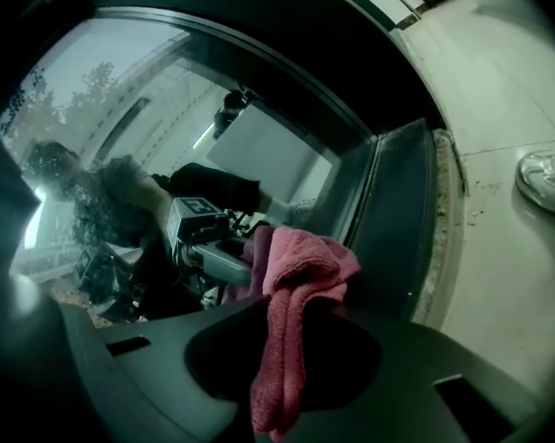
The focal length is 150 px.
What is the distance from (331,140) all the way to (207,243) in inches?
10.02

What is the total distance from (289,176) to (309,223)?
0.75 metres

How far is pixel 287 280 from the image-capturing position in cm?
9.3

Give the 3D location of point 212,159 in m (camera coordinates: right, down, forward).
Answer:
(-0.367, -0.345, 0.767)

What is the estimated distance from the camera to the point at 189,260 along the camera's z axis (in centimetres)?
18.4

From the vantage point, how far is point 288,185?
93.2 cm

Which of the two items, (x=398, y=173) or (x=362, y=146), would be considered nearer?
(x=398, y=173)

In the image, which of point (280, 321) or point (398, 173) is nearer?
point (280, 321)

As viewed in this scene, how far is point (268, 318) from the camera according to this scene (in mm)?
83

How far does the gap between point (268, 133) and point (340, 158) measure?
2.674 feet

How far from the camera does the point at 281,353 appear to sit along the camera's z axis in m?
0.07

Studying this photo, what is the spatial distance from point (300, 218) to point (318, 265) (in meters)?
0.42

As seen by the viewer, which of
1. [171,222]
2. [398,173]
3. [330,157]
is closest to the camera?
[398,173]

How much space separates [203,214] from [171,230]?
57mm

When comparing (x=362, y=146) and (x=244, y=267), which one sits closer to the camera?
(x=244, y=267)

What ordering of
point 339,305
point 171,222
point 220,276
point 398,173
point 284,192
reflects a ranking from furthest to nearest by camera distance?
point 284,192 > point 171,222 > point 220,276 > point 398,173 > point 339,305

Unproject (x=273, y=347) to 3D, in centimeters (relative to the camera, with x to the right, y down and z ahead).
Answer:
(-0.4, 7.3, 7.1)

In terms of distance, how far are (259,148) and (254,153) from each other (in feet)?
0.16

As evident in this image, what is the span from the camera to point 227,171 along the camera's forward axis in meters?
0.80

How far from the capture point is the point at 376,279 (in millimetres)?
101

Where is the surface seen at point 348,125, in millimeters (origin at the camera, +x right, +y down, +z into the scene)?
(104, -145, 185)

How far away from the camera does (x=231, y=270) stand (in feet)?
0.51

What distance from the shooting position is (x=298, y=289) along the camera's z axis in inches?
3.46
